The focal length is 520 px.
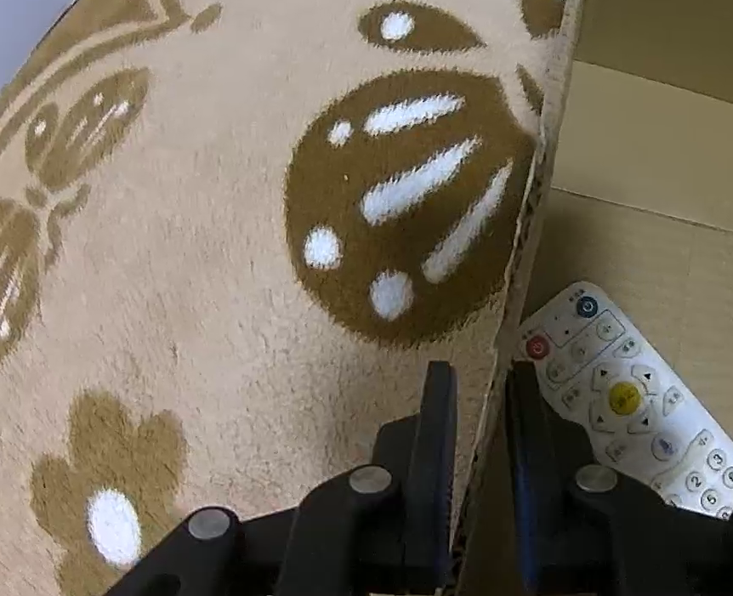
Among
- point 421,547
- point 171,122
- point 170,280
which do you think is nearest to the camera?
point 421,547

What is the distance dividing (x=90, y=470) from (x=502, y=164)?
0.24m

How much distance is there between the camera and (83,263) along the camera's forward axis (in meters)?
0.25

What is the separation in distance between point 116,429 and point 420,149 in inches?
7.41

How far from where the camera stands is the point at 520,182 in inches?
8.09

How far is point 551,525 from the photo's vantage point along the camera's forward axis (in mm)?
71

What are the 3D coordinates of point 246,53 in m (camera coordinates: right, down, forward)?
(-0.071, -0.129, 0.260)

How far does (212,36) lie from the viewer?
0.27 m

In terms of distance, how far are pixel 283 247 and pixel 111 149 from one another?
13.4cm

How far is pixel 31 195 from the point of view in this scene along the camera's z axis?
0.28 metres

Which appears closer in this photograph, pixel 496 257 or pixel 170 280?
pixel 496 257

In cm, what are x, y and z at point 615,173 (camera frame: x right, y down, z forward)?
(10.2, -5.1, 19.7)

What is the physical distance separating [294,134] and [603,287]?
0.15 metres

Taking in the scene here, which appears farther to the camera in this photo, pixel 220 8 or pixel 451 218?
pixel 220 8

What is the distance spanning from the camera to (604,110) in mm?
203

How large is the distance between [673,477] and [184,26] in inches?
13.58

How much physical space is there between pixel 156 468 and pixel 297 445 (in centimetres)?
6.9

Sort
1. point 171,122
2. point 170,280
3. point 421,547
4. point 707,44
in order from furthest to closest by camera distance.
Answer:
point 171,122 → point 170,280 → point 707,44 → point 421,547

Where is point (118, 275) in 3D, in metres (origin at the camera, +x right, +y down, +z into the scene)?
(-0.124, -0.008, 0.240)

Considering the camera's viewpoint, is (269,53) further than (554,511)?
Yes

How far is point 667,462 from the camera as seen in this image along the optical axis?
155 mm

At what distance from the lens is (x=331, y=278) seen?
21.4 cm

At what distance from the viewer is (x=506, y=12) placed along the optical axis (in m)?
0.23
